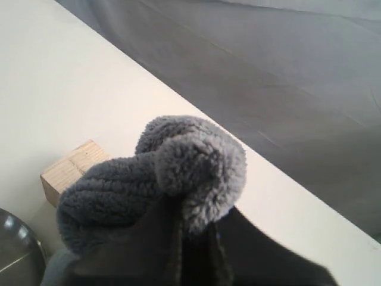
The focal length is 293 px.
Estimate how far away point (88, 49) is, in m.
0.65
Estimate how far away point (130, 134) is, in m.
0.55
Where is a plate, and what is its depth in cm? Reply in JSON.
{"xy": [18, 251], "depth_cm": 38.3}
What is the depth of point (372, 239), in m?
0.55
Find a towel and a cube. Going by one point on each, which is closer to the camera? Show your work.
Towel: at (179, 173), depth ≈ 9.6 cm
Cube: at (74, 170), depth ≈ 38.8 cm
Compare the depths: 9.6 < 38.8
Closer to the camera: towel
